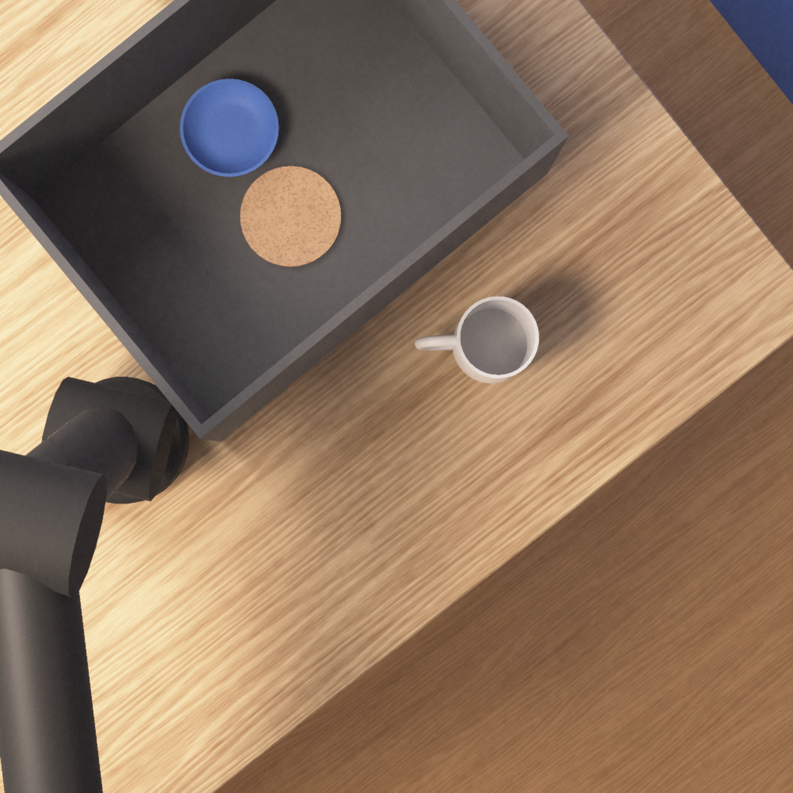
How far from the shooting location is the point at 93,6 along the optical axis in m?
1.478

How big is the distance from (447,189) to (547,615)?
0.826 metres

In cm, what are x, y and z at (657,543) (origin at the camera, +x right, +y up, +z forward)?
(35.7, -20.1, 211.9)

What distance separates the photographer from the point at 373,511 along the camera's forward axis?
145.9 cm

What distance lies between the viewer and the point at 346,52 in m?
1.475

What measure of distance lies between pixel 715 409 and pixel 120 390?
1026 mm

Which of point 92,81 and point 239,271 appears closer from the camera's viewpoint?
point 92,81

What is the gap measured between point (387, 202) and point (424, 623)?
39.8cm

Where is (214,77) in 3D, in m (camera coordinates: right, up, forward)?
(-0.173, 0.303, 1.473)

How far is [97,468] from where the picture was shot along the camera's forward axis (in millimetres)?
1191

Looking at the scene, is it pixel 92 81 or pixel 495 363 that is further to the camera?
pixel 495 363

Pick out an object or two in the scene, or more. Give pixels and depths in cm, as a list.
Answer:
- coaster (290,216): 146.4 cm
- mug (490,339): 146.3 cm

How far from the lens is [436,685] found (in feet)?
6.915

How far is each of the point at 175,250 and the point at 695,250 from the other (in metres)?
0.493

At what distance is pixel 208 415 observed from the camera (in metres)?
1.426

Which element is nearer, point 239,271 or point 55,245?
point 55,245

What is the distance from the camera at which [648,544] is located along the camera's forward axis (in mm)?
2119

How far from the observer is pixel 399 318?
146.7 cm
